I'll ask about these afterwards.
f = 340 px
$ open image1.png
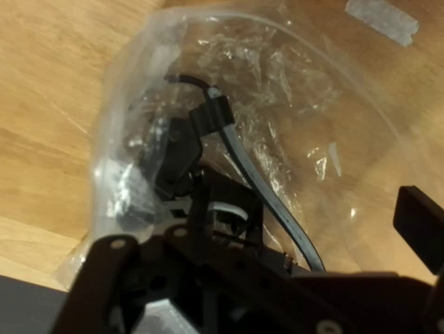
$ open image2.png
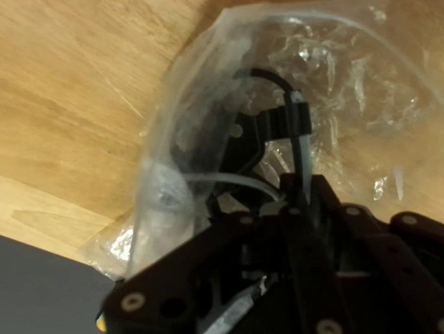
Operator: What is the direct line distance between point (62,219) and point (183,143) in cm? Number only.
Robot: 13.4
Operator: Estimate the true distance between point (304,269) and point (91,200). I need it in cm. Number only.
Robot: 19.8
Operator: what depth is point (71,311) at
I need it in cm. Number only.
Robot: 35.7
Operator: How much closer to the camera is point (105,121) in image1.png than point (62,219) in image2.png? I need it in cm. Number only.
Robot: 6.2
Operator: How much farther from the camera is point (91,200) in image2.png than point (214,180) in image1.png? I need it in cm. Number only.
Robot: 4.6
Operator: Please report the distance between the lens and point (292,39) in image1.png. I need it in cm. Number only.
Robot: 17.9
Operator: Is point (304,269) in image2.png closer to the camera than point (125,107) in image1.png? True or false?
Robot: true
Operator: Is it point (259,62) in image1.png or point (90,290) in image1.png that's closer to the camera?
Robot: point (90,290) in image1.png
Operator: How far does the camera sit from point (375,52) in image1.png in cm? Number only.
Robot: 18.0
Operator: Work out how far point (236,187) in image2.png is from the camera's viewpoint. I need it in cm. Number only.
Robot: 18.7
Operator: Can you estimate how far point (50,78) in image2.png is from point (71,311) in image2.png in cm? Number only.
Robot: 26.4
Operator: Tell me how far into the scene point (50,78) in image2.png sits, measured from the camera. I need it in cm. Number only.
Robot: 19.0
